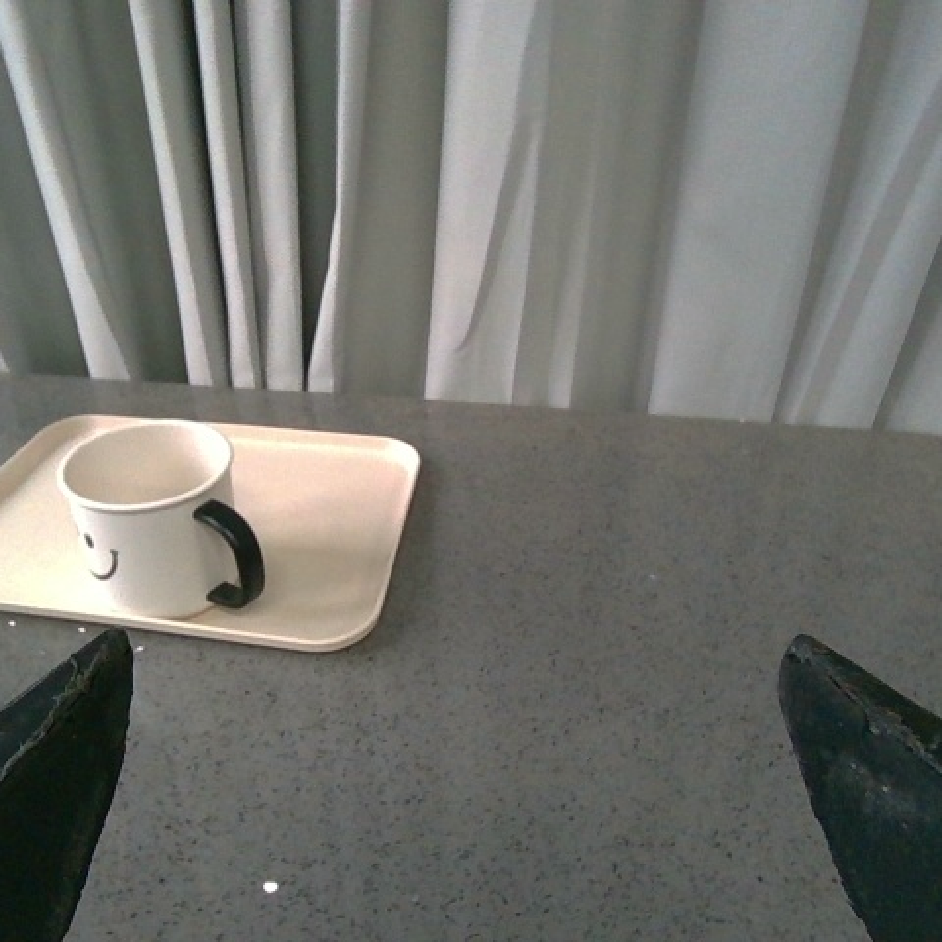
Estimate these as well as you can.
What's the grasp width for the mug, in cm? 8.0 cm
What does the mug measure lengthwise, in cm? 12.0 cm
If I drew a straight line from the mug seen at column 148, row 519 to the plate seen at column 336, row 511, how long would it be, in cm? 16.8 cm
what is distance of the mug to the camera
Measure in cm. 40.2 cm
